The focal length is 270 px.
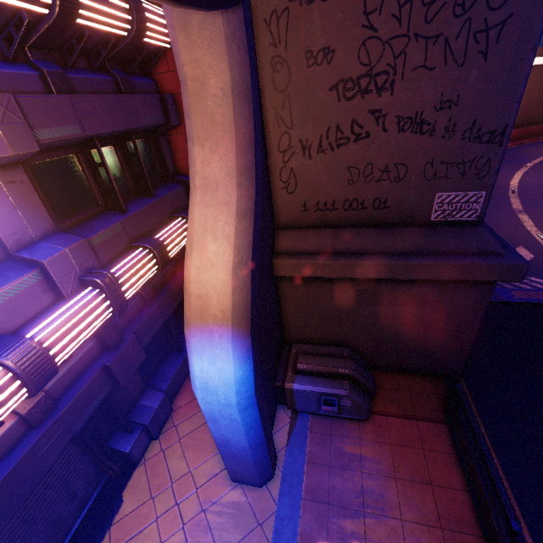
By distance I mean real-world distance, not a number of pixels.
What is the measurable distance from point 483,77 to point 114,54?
7307 millimetres

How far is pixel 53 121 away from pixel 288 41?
4.28 m

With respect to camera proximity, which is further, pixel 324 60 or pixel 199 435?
pixel 199 435

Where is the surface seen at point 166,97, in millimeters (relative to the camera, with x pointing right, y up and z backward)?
(-2812, 4656, -7285)

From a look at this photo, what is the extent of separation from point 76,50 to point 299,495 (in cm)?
984

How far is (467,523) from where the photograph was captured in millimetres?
5168

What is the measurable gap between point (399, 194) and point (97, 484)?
9.40m

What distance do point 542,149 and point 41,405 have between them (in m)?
43.9

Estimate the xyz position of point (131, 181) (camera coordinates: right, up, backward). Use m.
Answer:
(-3.65, 2.35, -7.05)

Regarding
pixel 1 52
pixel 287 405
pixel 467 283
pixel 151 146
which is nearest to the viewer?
pixel 1 52

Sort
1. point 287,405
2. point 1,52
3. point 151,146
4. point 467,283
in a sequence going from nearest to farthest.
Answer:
point 1,52 < point 467,283 < point 287,405 < point 151,146

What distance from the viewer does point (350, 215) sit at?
20.8ft

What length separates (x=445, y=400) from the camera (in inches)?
284

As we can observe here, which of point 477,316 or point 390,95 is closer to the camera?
point 390,95

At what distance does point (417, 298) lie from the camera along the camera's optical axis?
6.64 m

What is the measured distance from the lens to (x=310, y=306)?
24.5 ft

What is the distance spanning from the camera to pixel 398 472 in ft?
19.6

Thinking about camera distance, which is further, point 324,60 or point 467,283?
point 467,283

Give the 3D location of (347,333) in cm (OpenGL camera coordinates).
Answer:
(216, -177, -773)

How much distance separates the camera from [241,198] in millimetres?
4270

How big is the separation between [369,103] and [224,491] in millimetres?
8609

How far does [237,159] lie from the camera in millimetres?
4191

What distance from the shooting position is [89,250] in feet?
16.7
